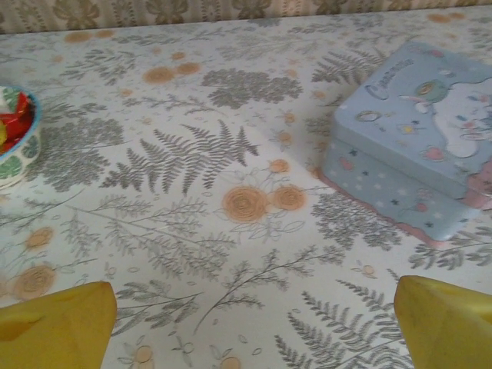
(1) How far away is the bowl at (16,161) from the hand's fingertips?
Solution: 258 millimeters
(2) the depth at the pale blue cartoon-printed box at (409,153)?
Solution: 213 millimeters
(3) Is the pale blue cartoon-printed box at (409,153) sitting left or right of the fingertips?
Solution: right
